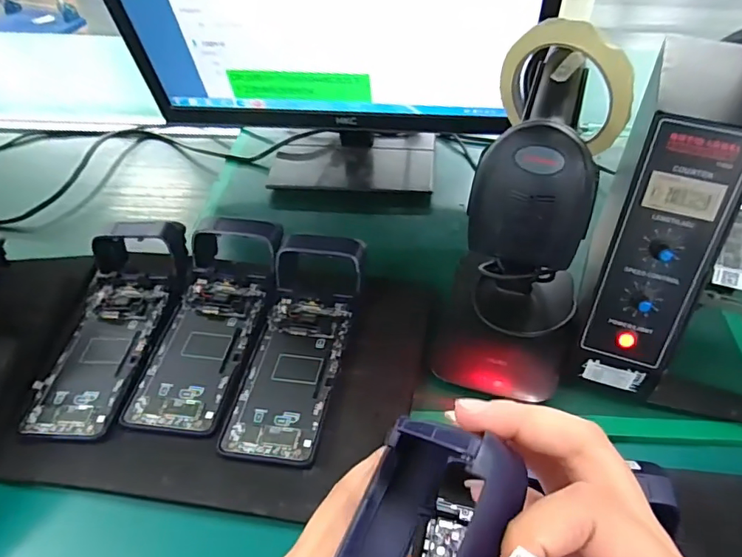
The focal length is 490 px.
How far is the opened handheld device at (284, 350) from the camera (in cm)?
44.1
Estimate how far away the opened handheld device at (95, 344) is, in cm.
44.7
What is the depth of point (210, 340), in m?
0.429
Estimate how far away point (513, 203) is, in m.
0.326
